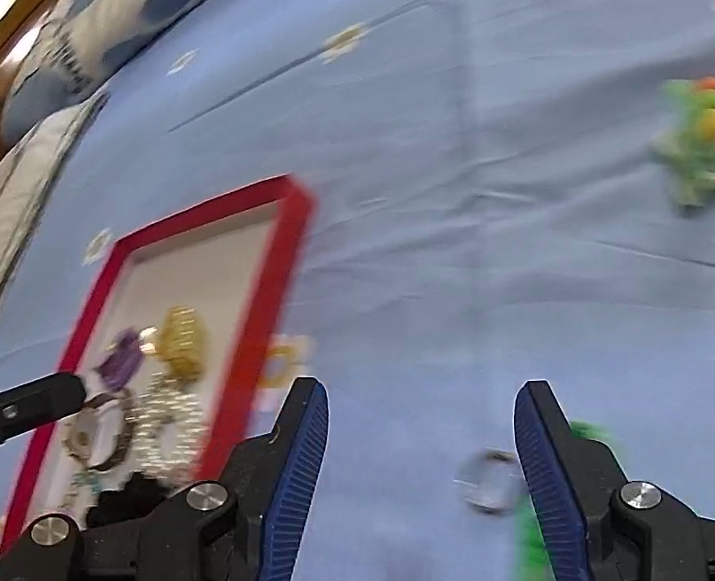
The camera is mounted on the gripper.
Measured from the camera, the closer of the surface at 398,306 and the surface at 378,100 is the surface at 398,306.
The camera is separated from the surface at 400,511 by 0.202 metres.
Measured from the camera, the closer of the surface at 458,123 and the surface at 477,361 is the surface at 477,361.
The range from the camera to the surface at 575,327 is 0.202 metres.
The surface at 24,304 has a depth from the camera of 0.585 metres.
From the surface at 458,123 to the surface at 378,100 it is 0.082 metres.
